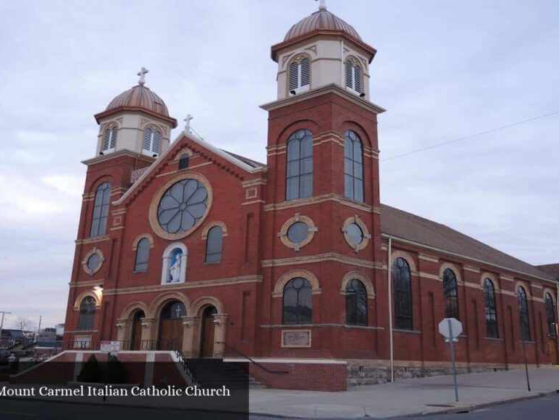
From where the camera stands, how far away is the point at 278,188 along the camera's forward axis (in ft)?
92.4

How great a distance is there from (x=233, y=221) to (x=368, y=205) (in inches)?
268

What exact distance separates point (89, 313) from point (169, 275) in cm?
723

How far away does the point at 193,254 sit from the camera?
3016cm

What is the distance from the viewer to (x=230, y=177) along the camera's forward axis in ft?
98.2

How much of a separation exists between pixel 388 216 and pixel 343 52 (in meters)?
11.1

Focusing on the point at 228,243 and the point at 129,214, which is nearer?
the point at 228,243

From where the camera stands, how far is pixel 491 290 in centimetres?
3768

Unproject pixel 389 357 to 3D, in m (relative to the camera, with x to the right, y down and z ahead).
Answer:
(5.10, 6.82, 26.54)

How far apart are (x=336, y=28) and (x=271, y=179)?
843 cm

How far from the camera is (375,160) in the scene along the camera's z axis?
29.3 metres

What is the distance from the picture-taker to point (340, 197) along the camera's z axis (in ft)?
86.5

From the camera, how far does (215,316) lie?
27557 mm

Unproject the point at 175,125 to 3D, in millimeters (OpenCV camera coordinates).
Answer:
(-7154, -5805, 39067)

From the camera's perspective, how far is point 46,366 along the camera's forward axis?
1119 inches

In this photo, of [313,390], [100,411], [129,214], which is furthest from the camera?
[129,214]

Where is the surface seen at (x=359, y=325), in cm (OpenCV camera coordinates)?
(355, 514, 2555)

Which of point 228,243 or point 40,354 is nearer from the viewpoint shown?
point 228,243

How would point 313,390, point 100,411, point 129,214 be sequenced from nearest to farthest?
point 100,411
point 313,390
point 129,214

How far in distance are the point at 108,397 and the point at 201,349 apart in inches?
347

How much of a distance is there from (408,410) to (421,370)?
569 inches

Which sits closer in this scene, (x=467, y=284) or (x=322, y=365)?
(x=322, y=365)

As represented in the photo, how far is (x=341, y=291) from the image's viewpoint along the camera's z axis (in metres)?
24.9
